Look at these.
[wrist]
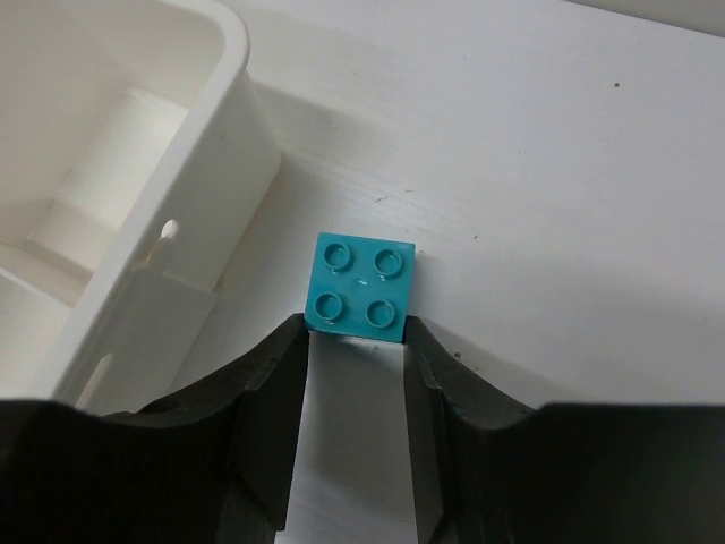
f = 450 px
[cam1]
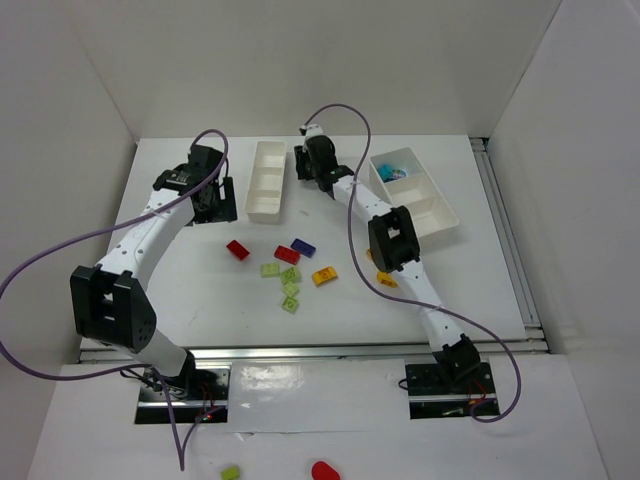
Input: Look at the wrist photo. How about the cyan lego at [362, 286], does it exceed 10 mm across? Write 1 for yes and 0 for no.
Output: 1
